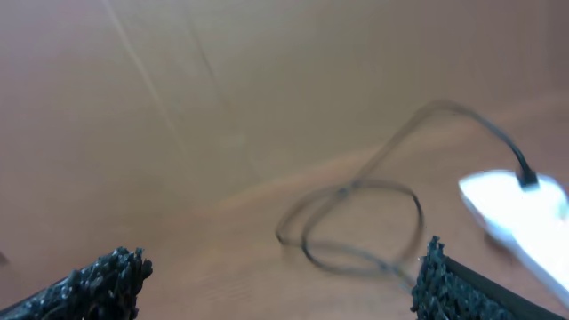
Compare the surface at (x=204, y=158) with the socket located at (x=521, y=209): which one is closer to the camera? the socket located at (x=521, y=209)
